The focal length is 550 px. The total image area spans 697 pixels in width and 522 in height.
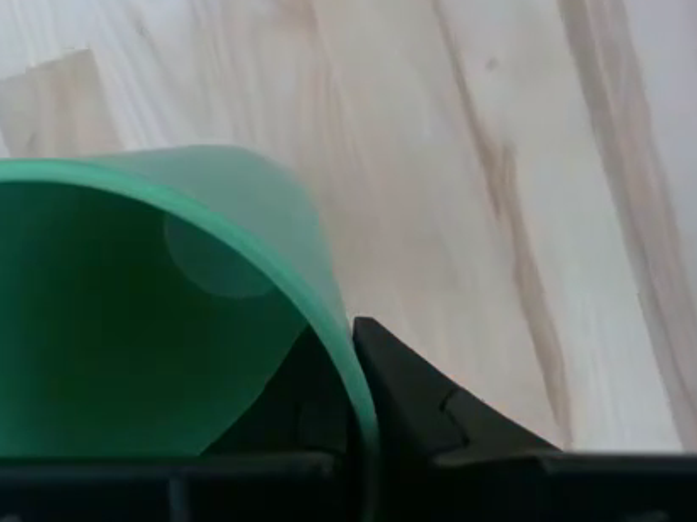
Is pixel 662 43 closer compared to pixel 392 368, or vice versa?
pixel 392 368

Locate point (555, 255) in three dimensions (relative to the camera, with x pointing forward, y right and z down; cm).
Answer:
(23.8, 8.5, -0.3)

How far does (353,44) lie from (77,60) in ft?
0.38

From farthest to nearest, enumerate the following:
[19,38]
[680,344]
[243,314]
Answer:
[680,344], [19,38], [243,314]

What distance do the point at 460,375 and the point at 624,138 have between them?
11.9cm

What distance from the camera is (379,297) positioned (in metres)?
0.23

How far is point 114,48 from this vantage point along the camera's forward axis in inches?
8.58

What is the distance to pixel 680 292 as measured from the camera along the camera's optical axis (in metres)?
0.24

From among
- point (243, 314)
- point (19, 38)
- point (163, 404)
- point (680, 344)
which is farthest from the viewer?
point (680, 344)

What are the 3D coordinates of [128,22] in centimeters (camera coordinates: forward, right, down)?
(21.7, -9.2, -9.9)

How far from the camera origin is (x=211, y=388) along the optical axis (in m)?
0.15

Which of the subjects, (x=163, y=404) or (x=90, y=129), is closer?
(x=163, y=404)

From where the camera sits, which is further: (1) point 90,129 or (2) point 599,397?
(2) point 599,397

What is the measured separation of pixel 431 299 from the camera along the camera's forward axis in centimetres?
23.6

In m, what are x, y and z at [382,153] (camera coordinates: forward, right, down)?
(0.229, 0.013, -0.045)

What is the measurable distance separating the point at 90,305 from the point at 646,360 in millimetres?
222

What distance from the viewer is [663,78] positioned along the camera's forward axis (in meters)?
0.23

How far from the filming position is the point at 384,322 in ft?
0.77

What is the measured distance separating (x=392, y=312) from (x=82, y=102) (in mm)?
158

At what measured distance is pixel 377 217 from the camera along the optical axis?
9.11 inches

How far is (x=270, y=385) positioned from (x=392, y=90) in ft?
0.58

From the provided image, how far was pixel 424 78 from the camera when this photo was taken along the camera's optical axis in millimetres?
227

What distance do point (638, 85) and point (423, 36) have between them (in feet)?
0.30
